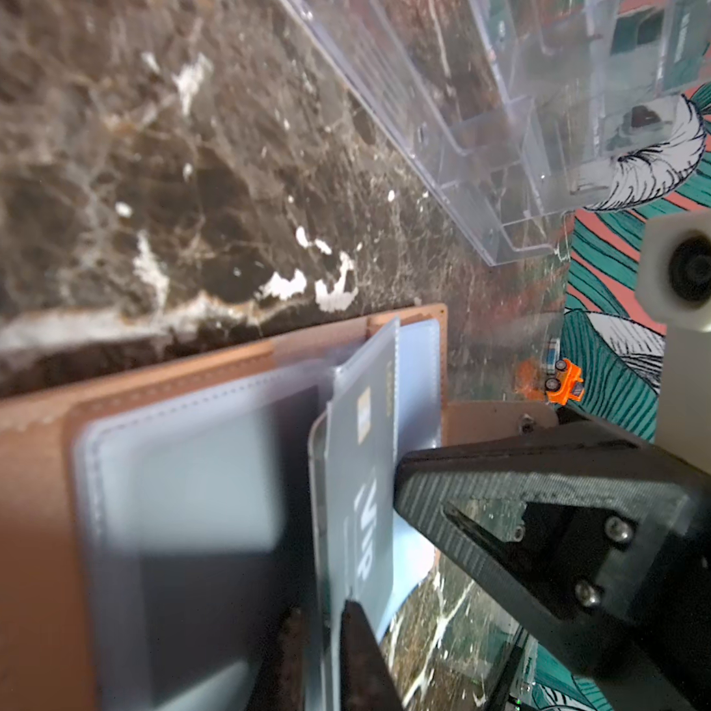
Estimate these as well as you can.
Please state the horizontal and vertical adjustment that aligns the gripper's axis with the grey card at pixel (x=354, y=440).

It's 0.8 cm to the right and 3.0 cm up in the gripper's frame.

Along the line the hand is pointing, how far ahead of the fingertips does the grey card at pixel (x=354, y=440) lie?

That'd be 2.2 cm.

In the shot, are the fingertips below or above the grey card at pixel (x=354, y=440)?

In the shot, the fingertips are below the grey card at pixel (x=354, y=440).

